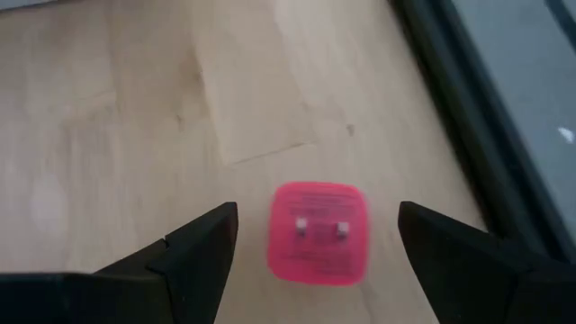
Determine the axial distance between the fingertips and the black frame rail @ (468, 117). 1.4 in
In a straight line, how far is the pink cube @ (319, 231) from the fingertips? 0.5 in
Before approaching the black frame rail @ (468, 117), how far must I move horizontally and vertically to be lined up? 2.8 in right and 1.1 in up
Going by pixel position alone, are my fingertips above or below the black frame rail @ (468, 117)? below
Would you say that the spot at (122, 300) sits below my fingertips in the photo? yes
